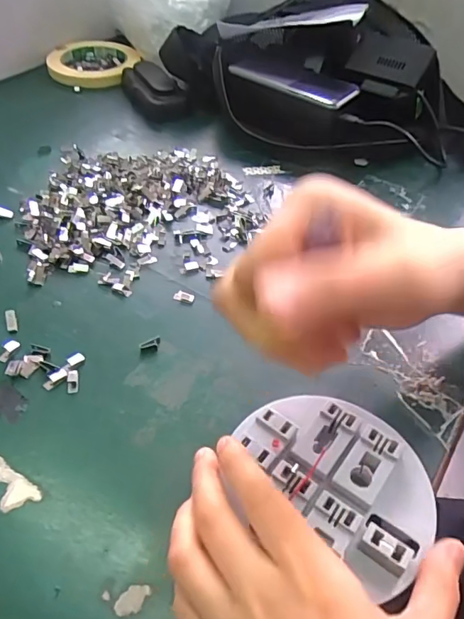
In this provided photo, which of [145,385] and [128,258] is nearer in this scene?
[145,385]

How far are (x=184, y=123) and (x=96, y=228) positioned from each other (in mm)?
201

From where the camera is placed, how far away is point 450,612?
0.646ft

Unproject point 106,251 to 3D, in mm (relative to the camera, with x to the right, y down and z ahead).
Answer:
(-94, -43, 369)

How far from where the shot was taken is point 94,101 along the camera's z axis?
0.556 metres

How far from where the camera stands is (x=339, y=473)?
0.238 meters

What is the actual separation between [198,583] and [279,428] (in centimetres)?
8.3

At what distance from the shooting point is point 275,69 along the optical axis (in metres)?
0.502

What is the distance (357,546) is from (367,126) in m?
0.361

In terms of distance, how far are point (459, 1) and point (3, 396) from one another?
1.848ft

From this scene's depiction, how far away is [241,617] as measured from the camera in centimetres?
18.0

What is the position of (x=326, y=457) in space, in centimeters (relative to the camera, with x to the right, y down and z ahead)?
(4.7, 7.3, 24.3)

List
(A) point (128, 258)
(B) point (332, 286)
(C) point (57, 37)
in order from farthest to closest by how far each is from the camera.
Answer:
(C) point (57, 37) → (A) point (128, 258) → (B) point (332, 286)

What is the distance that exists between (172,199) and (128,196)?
1.43 inches

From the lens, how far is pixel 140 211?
398mm

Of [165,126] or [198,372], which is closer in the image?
[198,372]

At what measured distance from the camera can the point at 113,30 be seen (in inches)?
25.80

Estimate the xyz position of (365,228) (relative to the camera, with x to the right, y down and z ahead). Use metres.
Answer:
(0.049, -0.030, 0.179)

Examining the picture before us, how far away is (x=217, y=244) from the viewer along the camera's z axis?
38.5 centimetres

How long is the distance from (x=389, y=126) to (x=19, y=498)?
0.408 m

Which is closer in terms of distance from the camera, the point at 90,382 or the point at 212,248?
the point at 90,382

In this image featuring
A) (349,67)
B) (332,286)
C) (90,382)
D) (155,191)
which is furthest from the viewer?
(349,67)

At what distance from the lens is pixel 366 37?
19.80 inches
